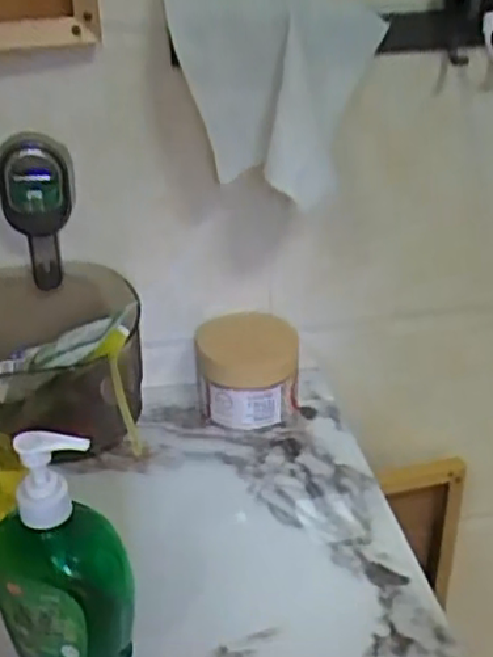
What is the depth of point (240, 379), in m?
0.777
